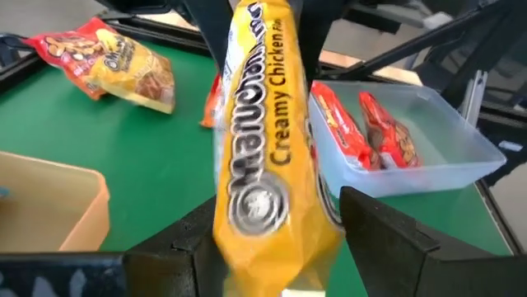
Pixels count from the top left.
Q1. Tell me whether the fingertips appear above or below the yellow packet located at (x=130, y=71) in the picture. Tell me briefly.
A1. The fingertips appear below the yellow packet located at (x=130, y=71) in the picture.

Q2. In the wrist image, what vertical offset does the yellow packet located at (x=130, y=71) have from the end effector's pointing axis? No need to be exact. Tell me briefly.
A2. Roughly 3 cm up.

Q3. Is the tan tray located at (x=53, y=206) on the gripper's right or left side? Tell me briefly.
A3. Looks like left.

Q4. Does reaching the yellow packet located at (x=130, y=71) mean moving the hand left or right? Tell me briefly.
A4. Left, judging by the image.

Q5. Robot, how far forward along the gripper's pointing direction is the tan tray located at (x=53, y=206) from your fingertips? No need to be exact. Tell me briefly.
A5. About 13 cm along the axis.

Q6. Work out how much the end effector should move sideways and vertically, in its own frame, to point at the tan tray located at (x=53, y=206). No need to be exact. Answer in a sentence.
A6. Move the gripper 23 cm left and 9 cm down.

